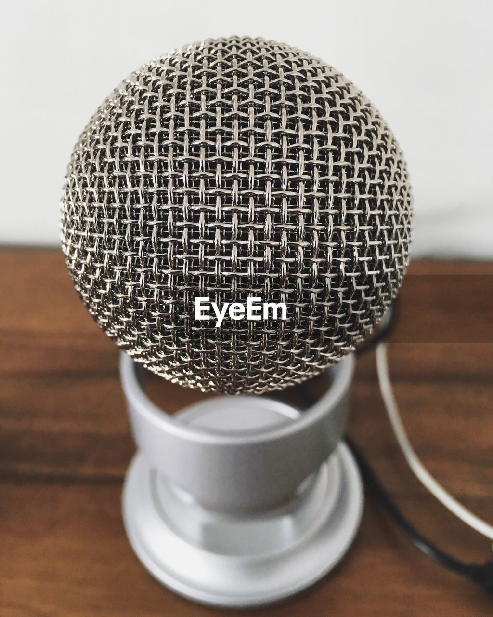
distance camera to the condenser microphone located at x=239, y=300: 0.274 m
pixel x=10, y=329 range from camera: 0.507 m
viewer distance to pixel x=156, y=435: 0.335 m
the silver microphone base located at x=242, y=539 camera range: 0.377 m
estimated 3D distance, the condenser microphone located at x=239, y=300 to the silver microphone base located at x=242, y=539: 0.153 m
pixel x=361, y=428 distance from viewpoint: 0.440 m
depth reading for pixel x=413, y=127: 0.495 m
